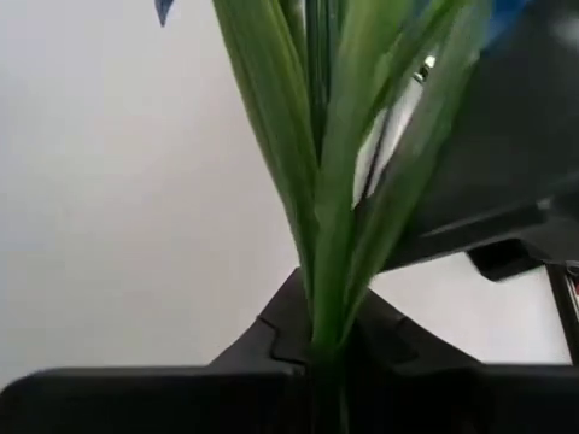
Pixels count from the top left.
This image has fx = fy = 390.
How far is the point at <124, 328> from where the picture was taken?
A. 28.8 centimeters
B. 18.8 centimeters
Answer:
B
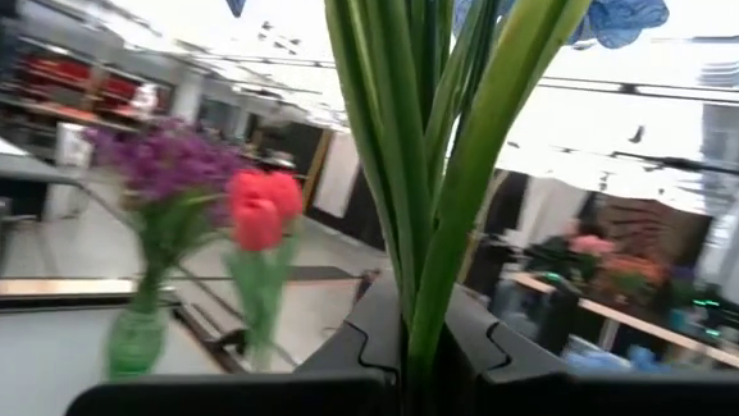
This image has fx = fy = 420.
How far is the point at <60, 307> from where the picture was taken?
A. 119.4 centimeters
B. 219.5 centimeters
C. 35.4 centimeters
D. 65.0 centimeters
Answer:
D
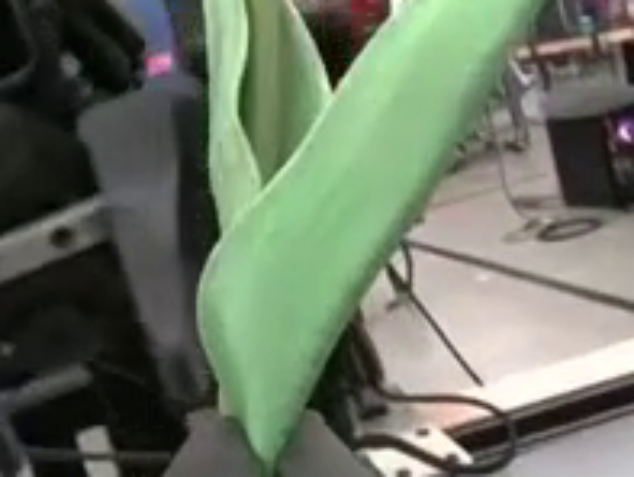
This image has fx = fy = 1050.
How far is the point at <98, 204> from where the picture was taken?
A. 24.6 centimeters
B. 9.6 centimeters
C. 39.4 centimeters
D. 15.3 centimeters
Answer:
A
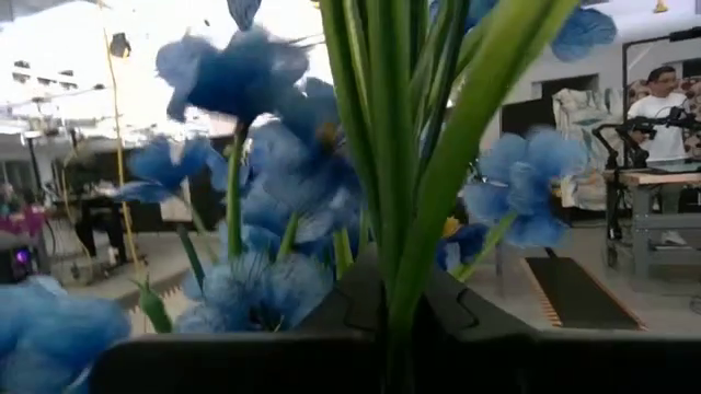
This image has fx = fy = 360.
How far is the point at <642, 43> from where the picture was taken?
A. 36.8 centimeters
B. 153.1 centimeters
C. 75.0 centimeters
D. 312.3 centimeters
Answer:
D
